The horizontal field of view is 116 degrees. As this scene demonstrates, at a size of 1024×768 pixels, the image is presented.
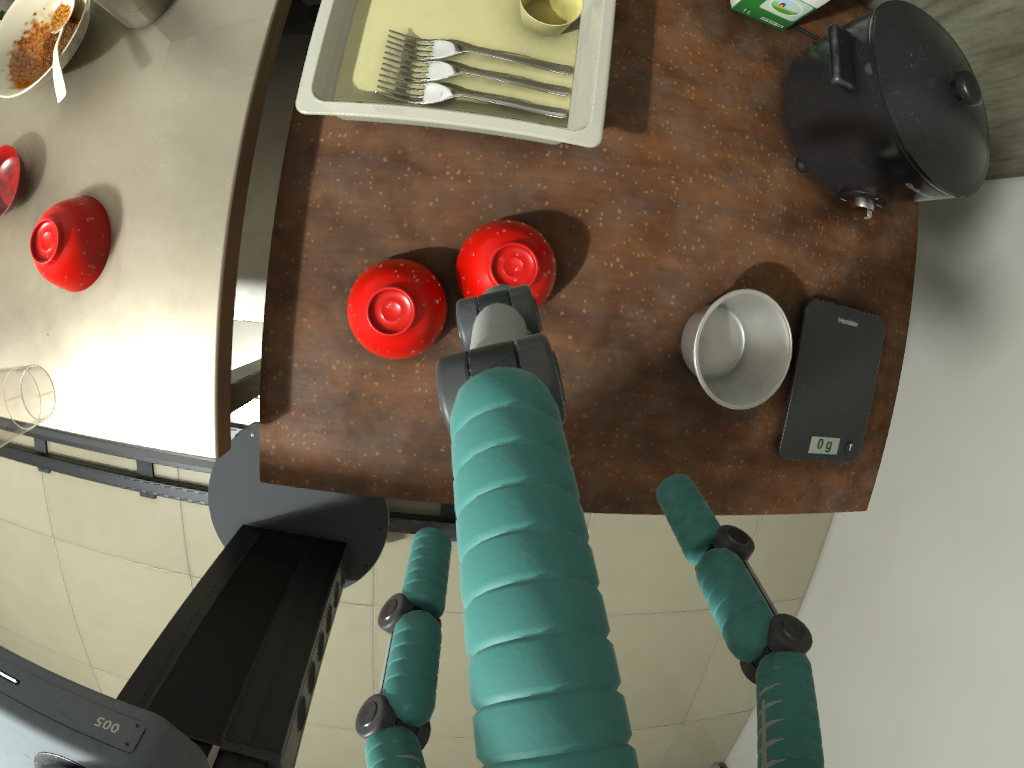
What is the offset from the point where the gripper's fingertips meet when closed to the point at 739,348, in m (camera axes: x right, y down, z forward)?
(0.274, -0.074, 0.415)

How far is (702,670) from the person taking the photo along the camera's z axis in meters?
1.600

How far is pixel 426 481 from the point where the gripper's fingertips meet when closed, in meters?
0.419

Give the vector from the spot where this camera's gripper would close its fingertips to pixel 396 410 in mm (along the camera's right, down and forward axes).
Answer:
(-138, -1, 376)

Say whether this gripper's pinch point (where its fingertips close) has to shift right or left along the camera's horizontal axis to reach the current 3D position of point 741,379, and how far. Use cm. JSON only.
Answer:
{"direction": "right", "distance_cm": 26.7}

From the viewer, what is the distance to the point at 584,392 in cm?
57.4

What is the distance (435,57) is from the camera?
0.440 meters

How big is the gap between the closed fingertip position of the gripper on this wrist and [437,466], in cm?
41.1

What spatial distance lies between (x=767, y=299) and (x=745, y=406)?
0.122 meters

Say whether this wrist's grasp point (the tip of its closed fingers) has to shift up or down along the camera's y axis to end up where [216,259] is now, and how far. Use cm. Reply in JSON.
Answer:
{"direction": "up", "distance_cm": 14.9}

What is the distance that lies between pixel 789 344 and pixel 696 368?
0.128 m

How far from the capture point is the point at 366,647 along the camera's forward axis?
139.7 cm

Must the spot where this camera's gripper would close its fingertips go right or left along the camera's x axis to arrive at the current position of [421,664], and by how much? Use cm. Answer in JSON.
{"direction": "left", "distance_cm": 3.7}

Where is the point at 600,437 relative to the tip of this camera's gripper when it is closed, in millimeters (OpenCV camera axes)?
(94, 33, 413)

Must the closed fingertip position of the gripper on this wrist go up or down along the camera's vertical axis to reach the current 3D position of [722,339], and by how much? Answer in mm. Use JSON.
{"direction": "up", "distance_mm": 84}

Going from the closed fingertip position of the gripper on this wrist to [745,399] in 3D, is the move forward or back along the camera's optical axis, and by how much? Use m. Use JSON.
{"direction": "forward", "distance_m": 0.356}

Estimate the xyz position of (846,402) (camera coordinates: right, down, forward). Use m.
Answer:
(0.475, 0.026, 0.610)

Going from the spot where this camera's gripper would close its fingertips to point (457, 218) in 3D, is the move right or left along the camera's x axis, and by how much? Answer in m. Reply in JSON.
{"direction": "left", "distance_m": 0.068}

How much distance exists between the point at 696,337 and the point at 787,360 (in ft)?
0.420

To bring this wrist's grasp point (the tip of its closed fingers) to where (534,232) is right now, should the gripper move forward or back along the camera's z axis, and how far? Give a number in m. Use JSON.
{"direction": "forward", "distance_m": 0.317}
